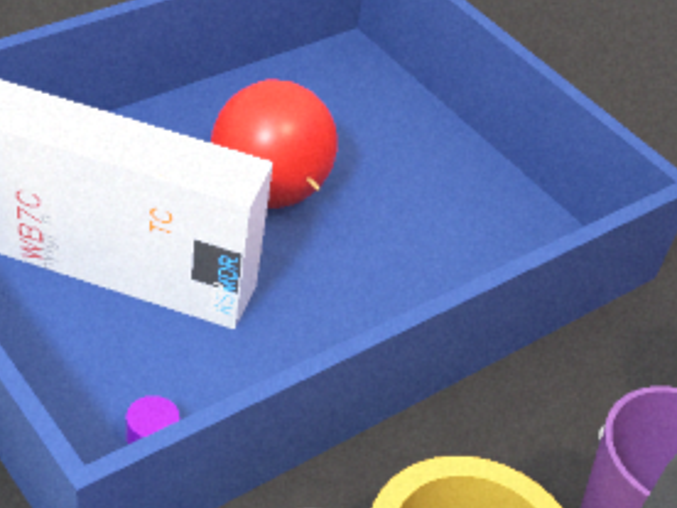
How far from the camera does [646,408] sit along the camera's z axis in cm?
57.7

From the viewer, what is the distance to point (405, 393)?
643 millimetres

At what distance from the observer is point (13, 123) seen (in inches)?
24.66

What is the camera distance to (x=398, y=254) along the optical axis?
736mm

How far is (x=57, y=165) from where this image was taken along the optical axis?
0.628m

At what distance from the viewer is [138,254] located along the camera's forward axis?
655 millimetres

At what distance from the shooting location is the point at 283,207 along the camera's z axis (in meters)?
0.751

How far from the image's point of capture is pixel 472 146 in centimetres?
82.0

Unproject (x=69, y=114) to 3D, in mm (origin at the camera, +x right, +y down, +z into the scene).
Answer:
(-142, -74, 638)

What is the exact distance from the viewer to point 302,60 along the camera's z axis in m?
0.861
